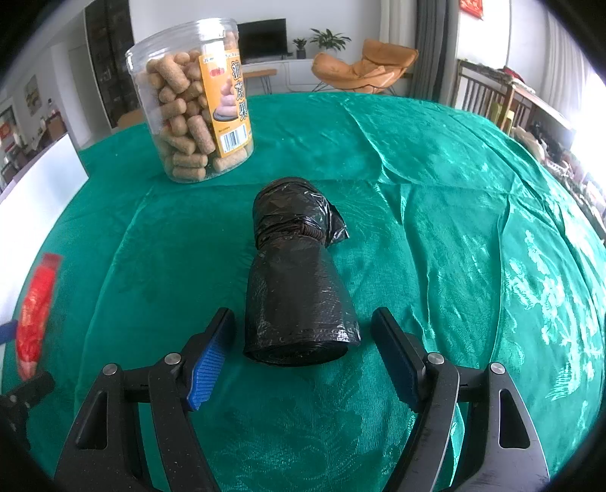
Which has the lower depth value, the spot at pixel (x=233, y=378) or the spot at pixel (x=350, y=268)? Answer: The spot at pixel (x=233, y=378)
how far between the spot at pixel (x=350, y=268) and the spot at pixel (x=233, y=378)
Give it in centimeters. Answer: 9.5 centimeters
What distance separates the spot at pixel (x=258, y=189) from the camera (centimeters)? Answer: 20.1 centimeters
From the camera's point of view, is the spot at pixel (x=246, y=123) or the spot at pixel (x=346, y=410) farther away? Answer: The spot at pixel (x=246, y=123)
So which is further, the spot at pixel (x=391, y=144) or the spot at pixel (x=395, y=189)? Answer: The spot at pixel (x=391, y=144)
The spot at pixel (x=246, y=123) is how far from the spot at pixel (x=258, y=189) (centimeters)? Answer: 8.0 centimeters
